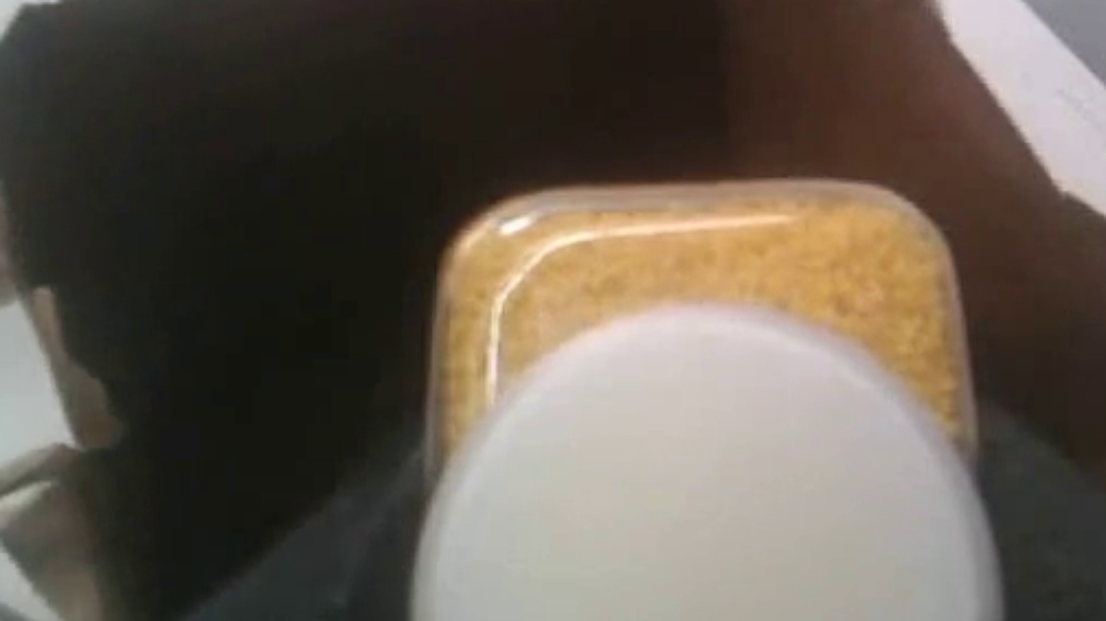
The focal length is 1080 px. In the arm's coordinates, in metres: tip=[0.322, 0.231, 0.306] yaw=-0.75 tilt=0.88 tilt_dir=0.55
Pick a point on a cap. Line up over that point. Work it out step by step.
Cap: pixel (705, 545)
Where the gripper would land: (693, 505)
Error right in the picture ~ -0.015 m
Error up in the picture ~ -0.013 m
Picture right, in the arm's axes = (cos(yaw), sin(yaw)) = (cos(-0.75), sin(-0.75)) = (0.732, -0.682)
Picture up, in the arm's axes = (-sin(yaw), cos(yaw)) = (0.682, 0.732)
Move = error right * picture right + error up * picture up = -0.015 * (0.732, -0.682) + (-0.013) * (0.682, 0.732) = (-0.020, 0.001) m
Target = tip + move = (0.322, 0.231) + (-0.020, 0.001) = (0.302, 0.232) m
Distance to move = sqrt((-0.020)**2 + 0.001**2) = 0.02002 m
Lined up to begin with (within 0.02 m)? 0.02002 >= 0.02, so no
